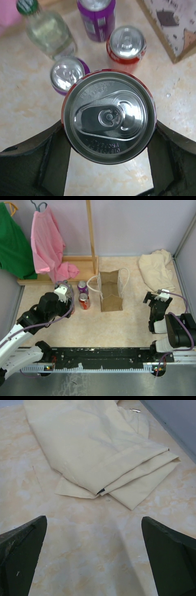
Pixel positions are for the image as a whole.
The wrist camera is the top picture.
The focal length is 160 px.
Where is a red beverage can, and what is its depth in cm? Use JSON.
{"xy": [109, 116], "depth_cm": 10.0}
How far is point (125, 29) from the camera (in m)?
0.245
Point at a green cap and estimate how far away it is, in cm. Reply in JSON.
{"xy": [27, 6], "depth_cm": 19.4}
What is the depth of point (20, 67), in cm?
36.1
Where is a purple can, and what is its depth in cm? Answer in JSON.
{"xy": [67, 74], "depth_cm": 24.2}
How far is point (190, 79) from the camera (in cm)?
35.0
